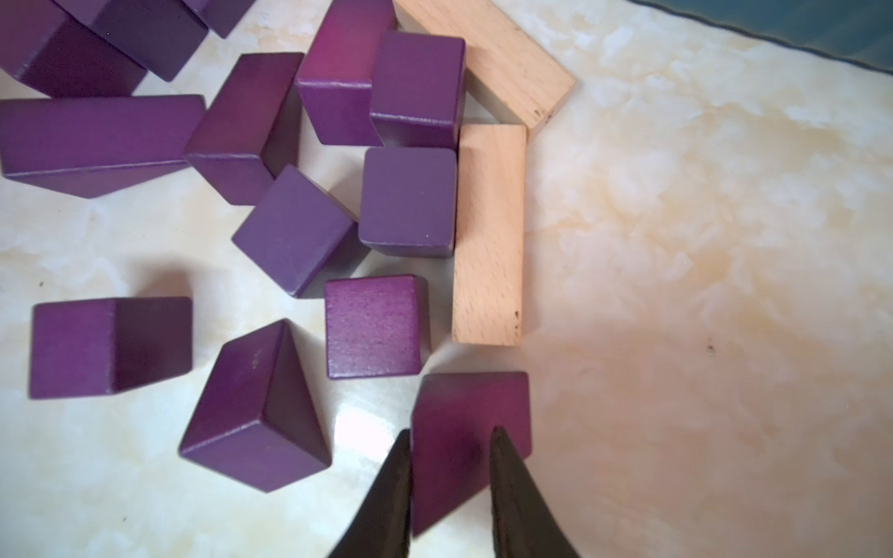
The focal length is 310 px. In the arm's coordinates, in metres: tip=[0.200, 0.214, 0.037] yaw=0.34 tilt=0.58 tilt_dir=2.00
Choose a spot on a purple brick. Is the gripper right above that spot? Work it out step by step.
Purple brick: at (246, 138)
Spot straight below the gripper: (450, 446)
Offset right in the picture ≈ -0.075 m
Offset up in the picture ≈ 0.097 m
Picture right, in the arm's axes = (cos(yaw), sin(yaw)) = (cos(0.34), sin(0.34)) = (0.943, 0.333)
Picture up, in the arm's axes = (-sin(yaw), cos(yaw)) = (-0.333, 0.943)
Move = offset right × picture right + offset up × picture up = -0.075 × (0.943, 0.333) + 0.097 × (-0.333, 0.943) = (-0.103, 0.066) m
New position = tip + move = (0.200, 0.214) + (-0.103, 0.066) = (0.097, 0.280) m
Length of the move = √((-0.103)² + 0.066²) = 0.122 m
Lined up (within 0.02 m)? 0.122 ≥ 0.02, so no
